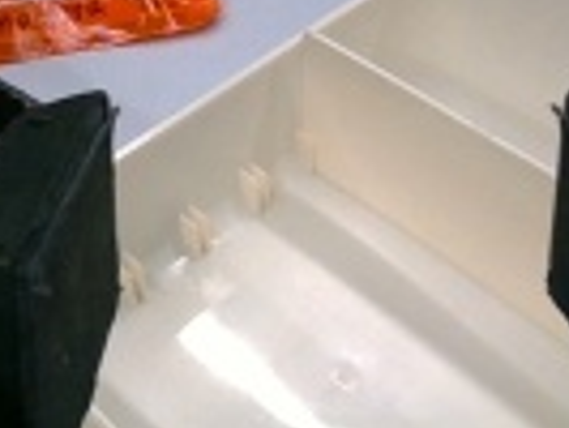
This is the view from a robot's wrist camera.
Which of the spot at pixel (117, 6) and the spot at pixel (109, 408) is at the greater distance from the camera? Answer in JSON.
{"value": "spot at pixel (117, 6)"}
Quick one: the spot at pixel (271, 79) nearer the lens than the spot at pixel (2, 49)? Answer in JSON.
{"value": true}
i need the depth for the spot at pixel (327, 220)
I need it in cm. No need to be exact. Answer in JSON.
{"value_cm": 30}
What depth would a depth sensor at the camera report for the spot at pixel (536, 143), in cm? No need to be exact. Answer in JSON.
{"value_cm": 31}
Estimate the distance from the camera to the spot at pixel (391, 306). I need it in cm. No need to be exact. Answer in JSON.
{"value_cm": 28}
